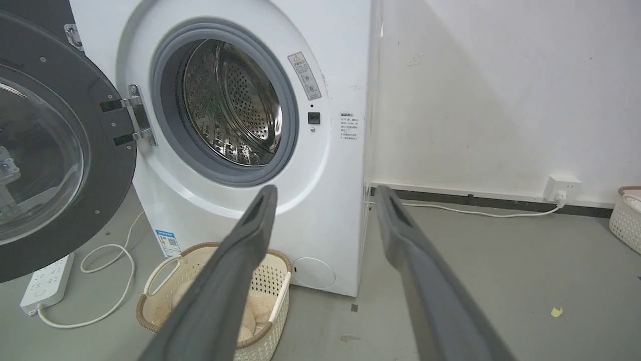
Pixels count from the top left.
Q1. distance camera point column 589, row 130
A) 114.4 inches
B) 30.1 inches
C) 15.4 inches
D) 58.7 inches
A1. B

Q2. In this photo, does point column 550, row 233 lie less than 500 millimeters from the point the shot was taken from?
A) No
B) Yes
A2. A

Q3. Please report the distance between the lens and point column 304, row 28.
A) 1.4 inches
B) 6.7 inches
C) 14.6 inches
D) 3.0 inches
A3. C

